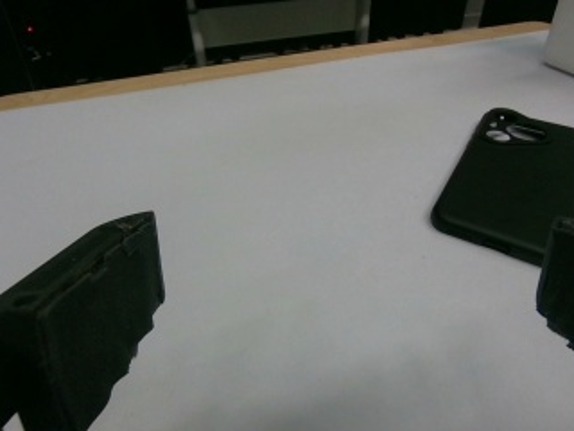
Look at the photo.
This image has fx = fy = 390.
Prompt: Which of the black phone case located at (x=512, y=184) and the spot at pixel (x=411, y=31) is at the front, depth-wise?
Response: The black phone case located at (x=512, y=184).

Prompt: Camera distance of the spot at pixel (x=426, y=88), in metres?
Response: Approx. 0.378 metres.

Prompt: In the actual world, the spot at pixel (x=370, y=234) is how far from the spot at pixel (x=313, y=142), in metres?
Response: Approx. 0.110 metres.

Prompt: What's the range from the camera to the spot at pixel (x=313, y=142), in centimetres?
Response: Approx. 30.6 centimetres.

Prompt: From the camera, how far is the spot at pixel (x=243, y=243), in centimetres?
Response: Approx. 22.4 centimetres.

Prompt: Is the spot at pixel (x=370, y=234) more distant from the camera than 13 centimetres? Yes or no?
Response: Yes.

